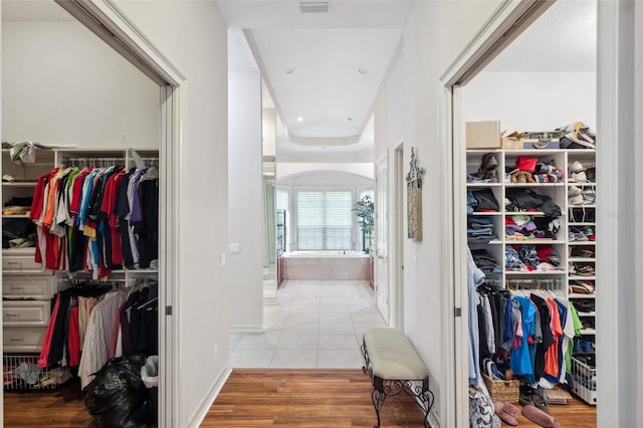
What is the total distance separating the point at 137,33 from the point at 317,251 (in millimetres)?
7739

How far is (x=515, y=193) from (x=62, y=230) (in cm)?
382

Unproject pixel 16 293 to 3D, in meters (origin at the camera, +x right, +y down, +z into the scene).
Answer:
(-2.50, 0.65, 2.60)

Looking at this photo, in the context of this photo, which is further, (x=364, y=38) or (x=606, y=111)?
(x=364, y=38)

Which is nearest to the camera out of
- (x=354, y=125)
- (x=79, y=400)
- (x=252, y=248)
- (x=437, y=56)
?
(x=437, y=56)

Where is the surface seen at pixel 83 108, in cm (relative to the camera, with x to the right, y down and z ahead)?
(-215, -96, 287)

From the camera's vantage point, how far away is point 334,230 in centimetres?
955

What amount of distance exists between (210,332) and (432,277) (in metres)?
1.71

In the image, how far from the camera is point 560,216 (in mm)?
2773

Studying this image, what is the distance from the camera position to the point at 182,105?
1.99 metres

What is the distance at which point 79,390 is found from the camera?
8.65ft

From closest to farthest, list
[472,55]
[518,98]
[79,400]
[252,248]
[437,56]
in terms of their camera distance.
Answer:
[472,55]
[437,56]
[79,400]
[518,98]
[252,248]

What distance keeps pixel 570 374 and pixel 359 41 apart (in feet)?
12.4

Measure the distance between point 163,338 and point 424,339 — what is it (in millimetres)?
1761

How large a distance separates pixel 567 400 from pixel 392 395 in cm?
145

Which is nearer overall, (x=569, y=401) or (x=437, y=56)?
(x=437, y=56)

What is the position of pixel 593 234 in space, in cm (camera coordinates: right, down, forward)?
(245, 19, 286)

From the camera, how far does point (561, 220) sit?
9.12 ft

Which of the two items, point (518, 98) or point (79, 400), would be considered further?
point (518, 98)

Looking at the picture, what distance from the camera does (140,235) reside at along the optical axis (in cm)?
230

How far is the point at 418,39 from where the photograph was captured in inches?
96.7

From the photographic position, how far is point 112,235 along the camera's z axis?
236cm

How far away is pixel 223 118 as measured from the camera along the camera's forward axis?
279 cm
